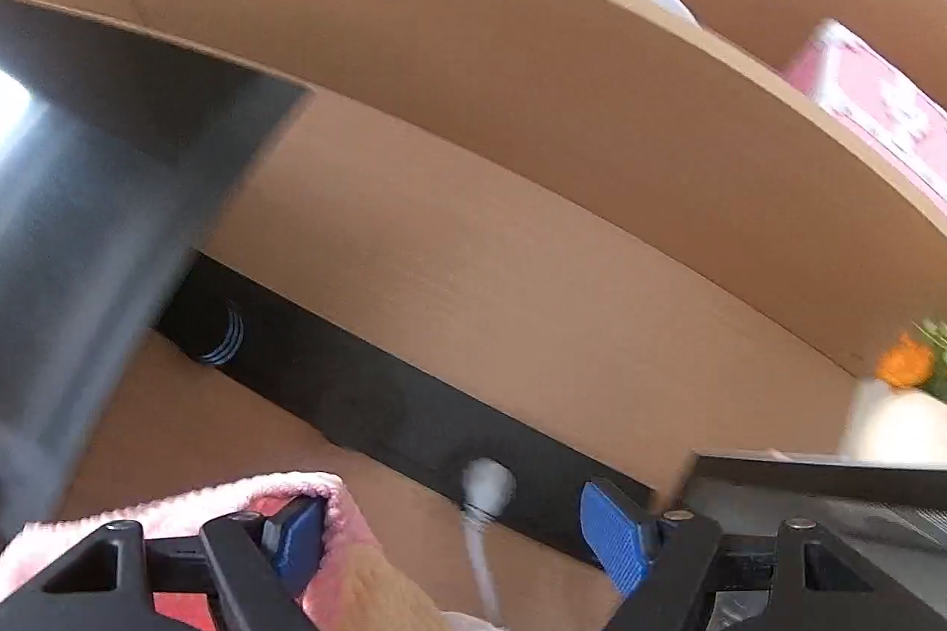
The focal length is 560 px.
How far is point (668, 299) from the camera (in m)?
0.460
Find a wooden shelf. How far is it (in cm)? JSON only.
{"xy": [530, 74], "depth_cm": 33.9}
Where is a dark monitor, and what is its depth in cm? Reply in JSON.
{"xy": [5, 224], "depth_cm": 24.0}
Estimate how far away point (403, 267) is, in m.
0.436
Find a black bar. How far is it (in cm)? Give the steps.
Position in the image: (380, 404)
Edge pixels: (379, 461), (425, 372)
Apparent span = √((425 - 379)² + (461 - 372)²) = 100 px
True span ≈ 7.6 cm
Distance from the camera = focal length × true span / apparent span = 560 × 7.6 / 100 = 42.6 cm
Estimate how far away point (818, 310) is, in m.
0.426
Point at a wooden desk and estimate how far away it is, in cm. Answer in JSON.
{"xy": [193, 419], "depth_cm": 40.9}
